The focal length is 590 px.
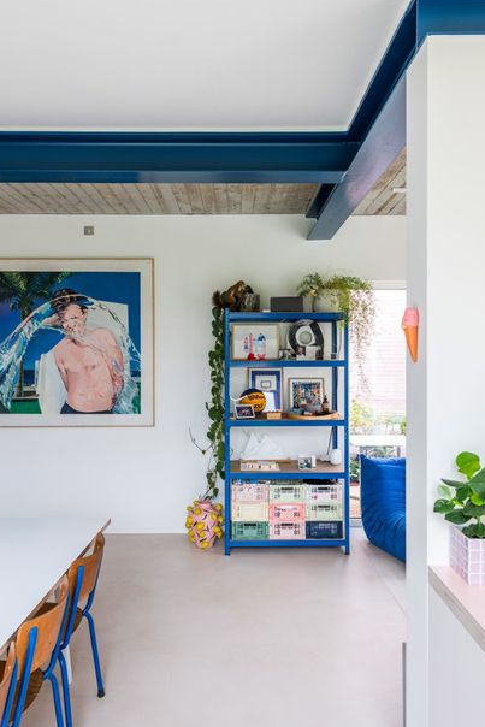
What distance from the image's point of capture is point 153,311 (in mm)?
4759

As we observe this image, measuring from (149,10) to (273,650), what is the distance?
2.83m

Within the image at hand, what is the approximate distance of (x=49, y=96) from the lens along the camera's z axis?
250 centimetres

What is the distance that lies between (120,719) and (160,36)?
261 cm

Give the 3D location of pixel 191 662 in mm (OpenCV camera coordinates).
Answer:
(-240, 1427, 2875)

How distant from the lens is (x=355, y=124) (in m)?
2.76

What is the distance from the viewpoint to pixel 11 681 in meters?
1.65

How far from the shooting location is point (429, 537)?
1.71 m

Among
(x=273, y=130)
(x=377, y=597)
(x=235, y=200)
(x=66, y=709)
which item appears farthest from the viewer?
(x=235, y=200)

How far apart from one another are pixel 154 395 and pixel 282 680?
100 inches

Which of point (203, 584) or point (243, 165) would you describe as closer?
point (243, 165)

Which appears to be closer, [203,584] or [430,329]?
[430,329]

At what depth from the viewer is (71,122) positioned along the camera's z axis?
2800mm

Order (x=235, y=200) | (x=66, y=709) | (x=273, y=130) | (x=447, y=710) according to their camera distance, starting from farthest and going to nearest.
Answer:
(x=235, y=200), (x=273, y=130), (x=66, y=709), (x=447, y=710)

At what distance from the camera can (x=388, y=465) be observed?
447 cm

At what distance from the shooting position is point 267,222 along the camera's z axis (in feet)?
15.6

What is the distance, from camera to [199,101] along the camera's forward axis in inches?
99.6

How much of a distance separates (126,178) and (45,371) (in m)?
2.22

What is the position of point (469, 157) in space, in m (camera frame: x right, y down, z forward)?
(0.67, -0.60, 1.68)

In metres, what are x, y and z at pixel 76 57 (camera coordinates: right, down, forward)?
(-0.62, -1.14, 2.15)

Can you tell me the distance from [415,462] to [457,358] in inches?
14.2

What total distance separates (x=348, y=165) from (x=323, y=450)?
2.53m

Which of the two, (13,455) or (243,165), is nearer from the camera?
(243,165)
